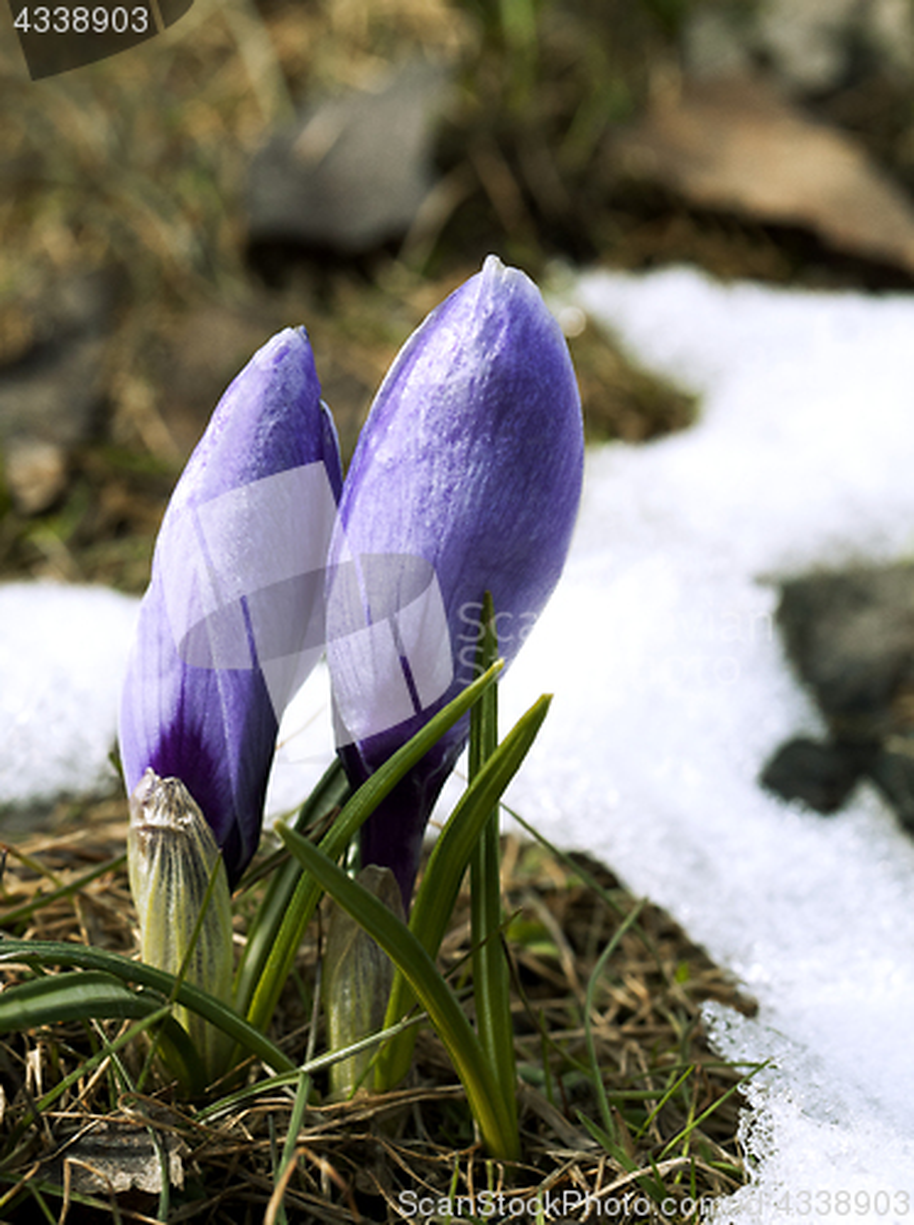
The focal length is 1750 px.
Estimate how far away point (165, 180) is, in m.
0.318
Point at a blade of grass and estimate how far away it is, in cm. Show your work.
Location: (491, 888)
Edges: (486, 594), (515, 1123)
Size in the image = sqrt((515 - 486)^2 + (1123 - 594)^2) = 530 px
Physical size: about 4.2 cm
Depth = focal length * physical size / size in the image = 1750 * 4.2 / 530 = 13.9 cm
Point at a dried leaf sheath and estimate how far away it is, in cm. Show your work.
Location: (180, 900)
Edges: (150, 770), (219, 1074)
Size in the image = sqrt((219 - 150)^2 + (1074 - 770)^2) = 312 px
Physical size: about 2.5 cm
Depth = focal length * physical size / size in the image = 1750 * 2.5 / 312 = 14.0 cm
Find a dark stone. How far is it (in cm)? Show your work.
Location: (349, 167)
Edges: (251, 248), (447, 82)
Size in the image = sqrt((447 - 251)^2 + (248 - 82)^2) = 257 px
Physical size: about 4.5 cm
Depth = focal length * physical size / size in the image = 1750 * 4.5 / 257 = 30.6 cm
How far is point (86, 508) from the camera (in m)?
0.254
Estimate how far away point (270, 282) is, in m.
0.301
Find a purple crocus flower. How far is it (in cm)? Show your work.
Location: (447, 532)
Edges: (363, 861), (515, 273)
Size in the image = sqrt((515 - 363)^2 + (861 - 273)^2) = 607 px
Physical size: about 4.6 cm
Depth = focal length * physical size / size in the image = 1750 * 4.6 / 607 = 13.3 cm
